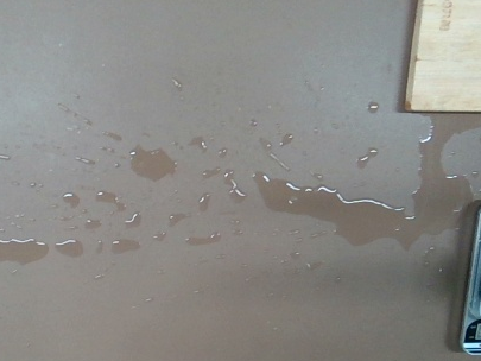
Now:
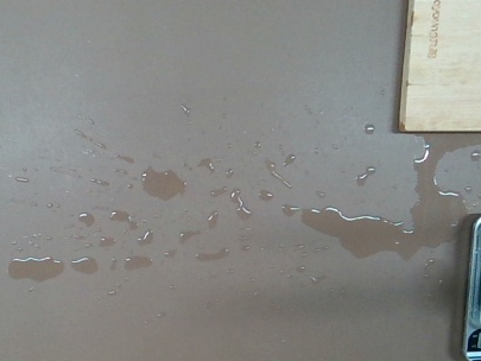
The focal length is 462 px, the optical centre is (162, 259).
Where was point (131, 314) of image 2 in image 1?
[118, 298]
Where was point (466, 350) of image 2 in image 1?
[463, 341]
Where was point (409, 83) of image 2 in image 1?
[417, 58]
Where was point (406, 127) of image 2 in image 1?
[413, 106]
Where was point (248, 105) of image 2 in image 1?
[244, 79]
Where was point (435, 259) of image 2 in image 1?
[436, 247]
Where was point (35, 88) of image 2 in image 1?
[15, 58]
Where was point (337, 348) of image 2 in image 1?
[331, 336]
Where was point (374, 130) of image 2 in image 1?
[378, 108]
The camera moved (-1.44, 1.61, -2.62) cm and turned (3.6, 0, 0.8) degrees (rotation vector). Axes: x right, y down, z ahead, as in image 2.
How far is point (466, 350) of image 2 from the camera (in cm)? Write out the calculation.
In image 1: (463, 341)
Lens distortion: small
With the camera's turn undone = (463, 341) rotated by (-3.6, 0, -0.8) degrees = (468, 367)
Parallax in y = 367 - 350 = 17 px
Pixels from centre = 367 - 259 = 108 px
Depth = (focal length * move down - pixels from centre * move ahead) / parallax = (462 * 1.61 - 108 * (-2.62)) / 17 = (743.82 - (-282.96)) / 17 = 1026.78 / 17 = 60.4 cm
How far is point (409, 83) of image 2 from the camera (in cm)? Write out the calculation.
In image 1: (417, 58)
Lens distortion: small
With the camera's turn undone = (417, 58) rotated by (-3.6, 0, -0.8) degrees = (408, 88)
Parallax in y = 88 - 83 = 5 px, too small to triangulate
Estimated depth: about 55.3 cm
